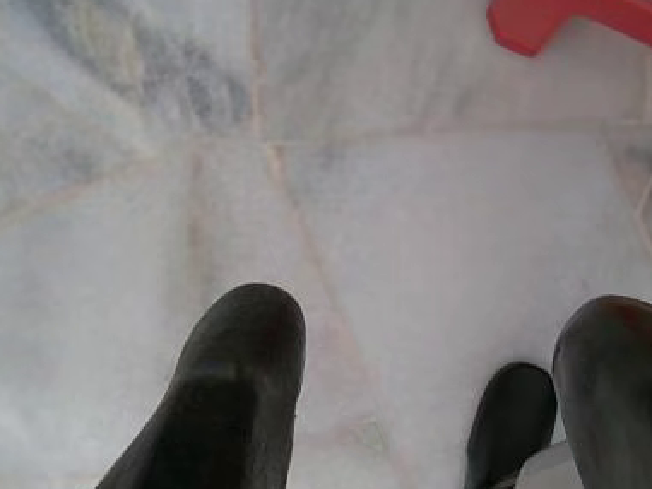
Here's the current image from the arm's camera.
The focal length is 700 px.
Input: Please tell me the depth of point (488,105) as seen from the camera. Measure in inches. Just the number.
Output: 25.6
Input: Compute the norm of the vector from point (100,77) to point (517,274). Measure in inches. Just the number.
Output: 17.5
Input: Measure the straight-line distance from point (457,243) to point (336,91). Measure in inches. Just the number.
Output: 7.3
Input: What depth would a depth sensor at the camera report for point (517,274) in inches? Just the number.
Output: 25.1
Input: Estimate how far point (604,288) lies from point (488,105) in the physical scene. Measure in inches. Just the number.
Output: 8.0
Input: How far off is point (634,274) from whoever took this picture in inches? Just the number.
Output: 24.8
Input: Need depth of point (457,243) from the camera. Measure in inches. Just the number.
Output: 25.4
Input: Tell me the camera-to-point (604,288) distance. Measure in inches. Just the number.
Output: 24.8
